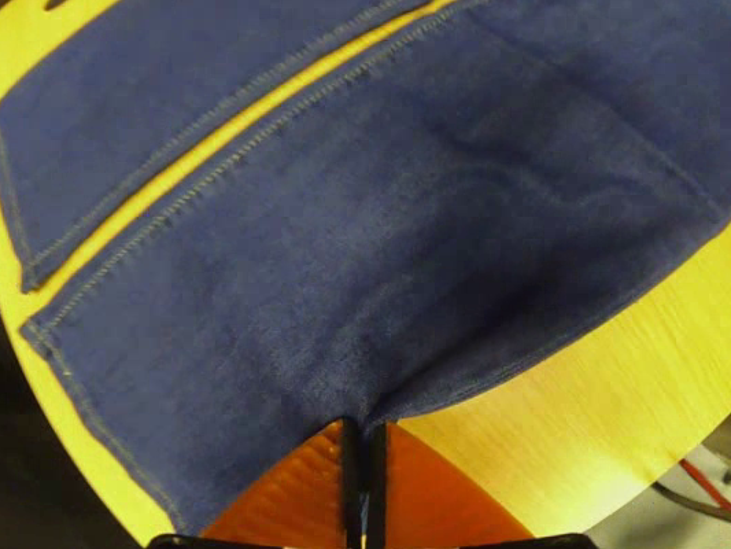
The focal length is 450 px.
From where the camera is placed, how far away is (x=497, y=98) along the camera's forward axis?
0.184 m

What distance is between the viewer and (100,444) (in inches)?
7.32

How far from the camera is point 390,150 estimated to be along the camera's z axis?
18.7 cm

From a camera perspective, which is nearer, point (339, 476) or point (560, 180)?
point (339, 476)

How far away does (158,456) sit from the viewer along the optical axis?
0.580ft

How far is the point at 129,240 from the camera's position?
0.200 metres

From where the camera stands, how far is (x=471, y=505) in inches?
3.54

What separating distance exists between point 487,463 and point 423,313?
7.7 cm

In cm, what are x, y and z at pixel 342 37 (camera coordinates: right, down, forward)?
(-1.3, -14.5, 20.5)

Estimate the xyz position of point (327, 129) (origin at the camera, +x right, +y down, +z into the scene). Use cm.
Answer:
(-1.8, -7.6, 19.3)

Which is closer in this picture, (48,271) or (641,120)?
(641,120)

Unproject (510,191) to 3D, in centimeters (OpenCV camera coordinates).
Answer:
(6.2, -4.0, 17.6)

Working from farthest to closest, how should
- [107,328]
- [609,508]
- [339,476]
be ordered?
[107,328] > [609,508] > [339,476]

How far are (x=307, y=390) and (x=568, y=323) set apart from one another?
109 mm

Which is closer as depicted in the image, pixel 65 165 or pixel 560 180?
pixel 560 180

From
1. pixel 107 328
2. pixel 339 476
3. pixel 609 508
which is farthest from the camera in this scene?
pixel 107 328

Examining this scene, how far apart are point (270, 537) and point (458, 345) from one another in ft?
0.365

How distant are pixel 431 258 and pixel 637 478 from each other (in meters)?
0.150

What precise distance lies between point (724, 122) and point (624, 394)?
0.556ft

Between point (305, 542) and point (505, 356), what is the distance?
0.112 meters

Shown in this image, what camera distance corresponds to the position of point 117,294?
196 millimetres

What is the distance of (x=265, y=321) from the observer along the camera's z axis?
0.181 meters

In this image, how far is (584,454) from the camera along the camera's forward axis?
0.156 meters
